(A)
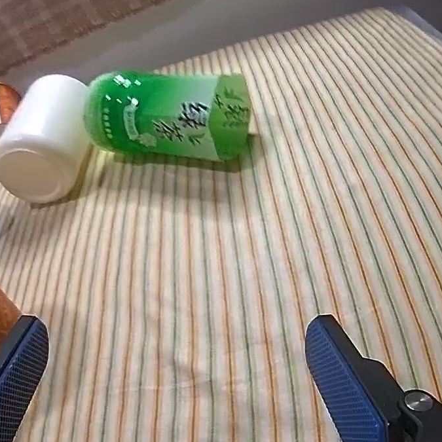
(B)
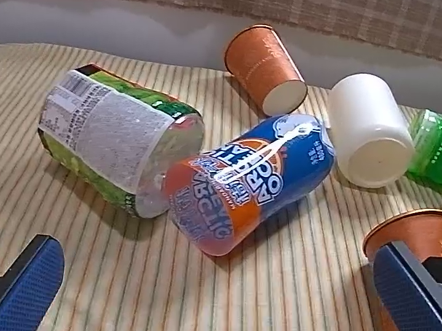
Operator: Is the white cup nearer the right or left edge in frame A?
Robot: left
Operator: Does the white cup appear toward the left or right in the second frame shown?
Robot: right
